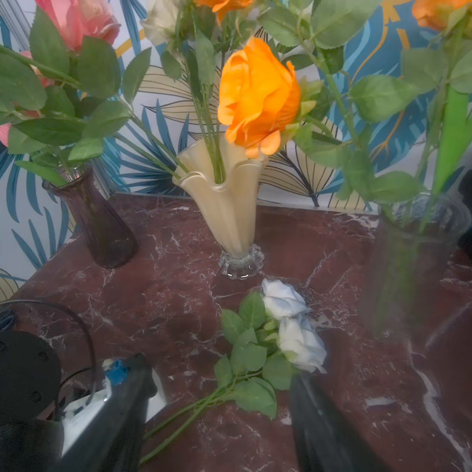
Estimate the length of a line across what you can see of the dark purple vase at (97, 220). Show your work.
Real size ≈ 20.5 cm
Opposite edges: (70, 182), (126, 262)
Apparent size = √((126 - 70)² + (262 - 182)²) = 98 px
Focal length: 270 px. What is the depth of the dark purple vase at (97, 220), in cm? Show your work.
Distance = focal length · real size / apparent size = 270 · 20.5 / 98 = 56.5 cm
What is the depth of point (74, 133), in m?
0.291
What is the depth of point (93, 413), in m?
0.241
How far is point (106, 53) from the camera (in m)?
0.231
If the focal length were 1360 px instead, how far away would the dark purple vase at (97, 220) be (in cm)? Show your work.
Distance = focal length · real size / apparent size = 1360 · 20.5 / 98 = 284.5 cm
